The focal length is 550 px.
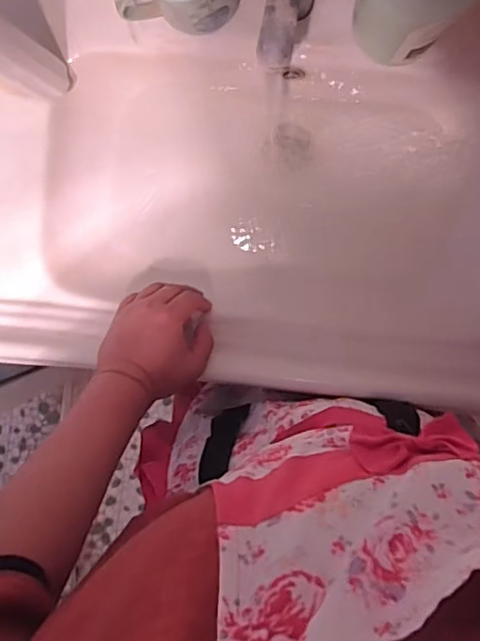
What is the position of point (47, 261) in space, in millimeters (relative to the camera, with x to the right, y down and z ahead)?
(-210, -70, 620)

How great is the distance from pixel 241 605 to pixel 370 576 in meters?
0.055

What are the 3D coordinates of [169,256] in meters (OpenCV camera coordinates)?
(-0.085, -0.082, 0.676)

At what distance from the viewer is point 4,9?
23.87 inches

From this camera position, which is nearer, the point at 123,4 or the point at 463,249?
the point at 123,4

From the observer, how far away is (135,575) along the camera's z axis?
0.268 metres

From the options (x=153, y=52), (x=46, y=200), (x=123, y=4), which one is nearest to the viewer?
(x=123, y=4)

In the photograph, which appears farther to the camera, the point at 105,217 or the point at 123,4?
the point at 105,217

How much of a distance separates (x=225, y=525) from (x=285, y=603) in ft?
0.183

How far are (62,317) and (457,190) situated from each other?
46.4 centimetres

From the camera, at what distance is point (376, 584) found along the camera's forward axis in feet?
0.761

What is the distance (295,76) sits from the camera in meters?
0.575

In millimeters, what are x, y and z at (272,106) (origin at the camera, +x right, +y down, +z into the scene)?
(40, -264, 648)

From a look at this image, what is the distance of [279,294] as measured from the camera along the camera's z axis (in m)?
0.656

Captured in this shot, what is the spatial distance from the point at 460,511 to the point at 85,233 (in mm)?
508

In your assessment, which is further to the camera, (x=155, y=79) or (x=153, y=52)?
(x=155, y=79)

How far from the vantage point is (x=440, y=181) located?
2.044 feet

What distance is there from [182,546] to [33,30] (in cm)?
59.0

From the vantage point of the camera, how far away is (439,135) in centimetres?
62.4

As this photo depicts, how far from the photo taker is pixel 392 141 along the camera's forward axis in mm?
649

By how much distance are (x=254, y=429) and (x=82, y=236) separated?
0.977ft

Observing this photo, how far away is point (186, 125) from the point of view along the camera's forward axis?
659mm

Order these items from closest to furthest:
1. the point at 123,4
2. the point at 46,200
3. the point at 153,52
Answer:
the point at 123,4 → the point at 153,52 → the point at 46,200
